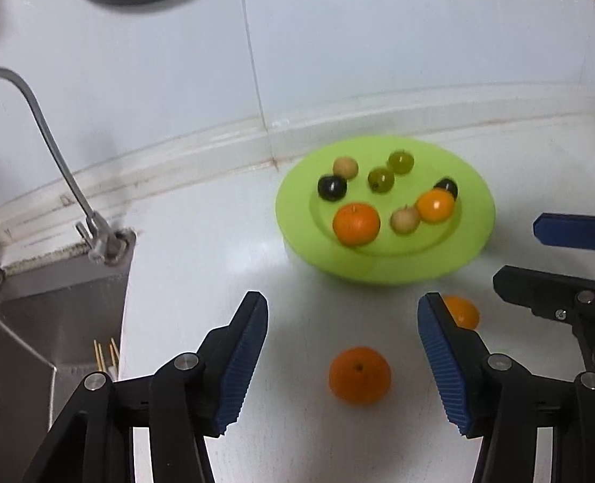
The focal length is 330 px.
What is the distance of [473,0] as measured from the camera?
290 mm

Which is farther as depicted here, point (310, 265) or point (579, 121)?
point (579, 121)

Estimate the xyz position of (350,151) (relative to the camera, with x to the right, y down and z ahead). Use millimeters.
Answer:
(62, -107, 378)

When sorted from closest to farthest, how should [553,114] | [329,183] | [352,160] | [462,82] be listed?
[329,183] < [352,160] < [462,82] < [553,114]

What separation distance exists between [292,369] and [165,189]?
0.953 feet

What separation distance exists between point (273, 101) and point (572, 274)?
14.86 inches

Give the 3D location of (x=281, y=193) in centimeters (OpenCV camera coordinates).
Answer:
(-1.6, -4.9, 33.3)

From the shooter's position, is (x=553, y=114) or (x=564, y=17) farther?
(x=553, y=114)

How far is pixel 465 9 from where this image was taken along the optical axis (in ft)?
0.99

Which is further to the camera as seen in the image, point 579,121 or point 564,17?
point 579,121

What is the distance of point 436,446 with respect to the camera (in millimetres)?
171

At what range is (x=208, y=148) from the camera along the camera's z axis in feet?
1.25

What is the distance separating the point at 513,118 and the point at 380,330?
0.42 metres

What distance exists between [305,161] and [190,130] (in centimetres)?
14.8

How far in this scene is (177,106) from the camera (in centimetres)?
34.7

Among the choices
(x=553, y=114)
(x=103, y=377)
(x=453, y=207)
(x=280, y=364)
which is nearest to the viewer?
(x=103, y=377)

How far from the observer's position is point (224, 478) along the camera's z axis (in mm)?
177

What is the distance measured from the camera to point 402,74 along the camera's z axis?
0.36 metres

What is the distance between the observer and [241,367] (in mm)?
90

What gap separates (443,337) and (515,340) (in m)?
0.18

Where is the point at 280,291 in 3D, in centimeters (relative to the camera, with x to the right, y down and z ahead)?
(-1.5, 4.2, 27.8)

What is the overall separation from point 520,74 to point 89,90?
1.995 ft

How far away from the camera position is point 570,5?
0.919ft
